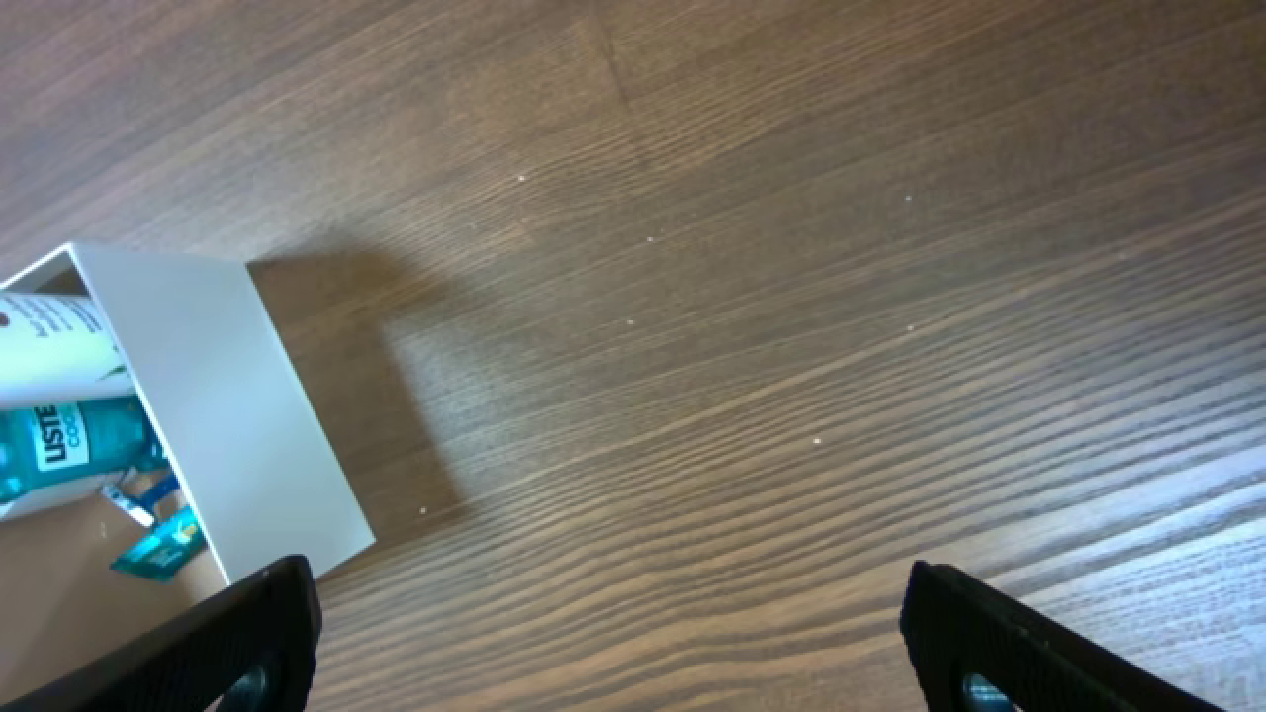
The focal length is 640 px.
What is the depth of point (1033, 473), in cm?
31.3
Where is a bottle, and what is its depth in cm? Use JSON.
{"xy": [68, 442], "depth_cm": 30.7}
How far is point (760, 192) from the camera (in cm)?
32.9
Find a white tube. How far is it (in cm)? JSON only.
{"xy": [64, 366], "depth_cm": 27.3}
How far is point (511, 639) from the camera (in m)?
0.36
